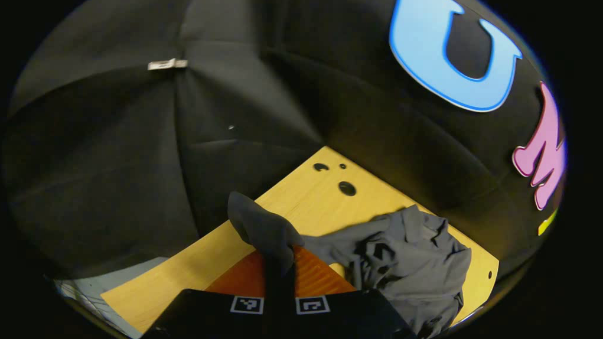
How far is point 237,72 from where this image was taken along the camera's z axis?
450 millimetres

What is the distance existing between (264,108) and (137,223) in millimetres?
699

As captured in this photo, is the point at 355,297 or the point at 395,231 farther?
the point at 395,231

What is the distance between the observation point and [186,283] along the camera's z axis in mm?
198

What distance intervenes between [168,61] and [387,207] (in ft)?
2.44

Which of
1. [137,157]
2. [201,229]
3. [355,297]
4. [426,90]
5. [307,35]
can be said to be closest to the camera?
[355,297]

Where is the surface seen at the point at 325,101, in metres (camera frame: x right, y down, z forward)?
(0.069, -0.208, 0.479)

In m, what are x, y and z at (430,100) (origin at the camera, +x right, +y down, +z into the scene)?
(0.283, -0.162, 0.309)

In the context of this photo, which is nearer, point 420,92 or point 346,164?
point 420,92

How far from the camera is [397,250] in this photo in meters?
0.30

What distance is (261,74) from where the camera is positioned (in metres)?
0.47

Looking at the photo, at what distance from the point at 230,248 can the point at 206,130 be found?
0.42m

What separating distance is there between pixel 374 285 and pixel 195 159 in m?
0.62

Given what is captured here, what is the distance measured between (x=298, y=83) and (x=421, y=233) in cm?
57.0

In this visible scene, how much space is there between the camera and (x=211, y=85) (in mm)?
445

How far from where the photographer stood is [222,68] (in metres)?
0.43

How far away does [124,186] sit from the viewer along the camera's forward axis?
1.328ft

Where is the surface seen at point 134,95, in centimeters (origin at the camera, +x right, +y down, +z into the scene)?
(-42.8, -21.8, 31.1)

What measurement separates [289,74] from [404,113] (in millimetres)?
321

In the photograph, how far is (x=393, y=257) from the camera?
0.29 metres

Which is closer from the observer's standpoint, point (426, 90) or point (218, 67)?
point (426, 90)

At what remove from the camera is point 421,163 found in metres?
0.43

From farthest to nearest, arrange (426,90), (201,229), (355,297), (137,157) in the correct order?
(201,229) → (137,157) → (426,90) → (355,297)
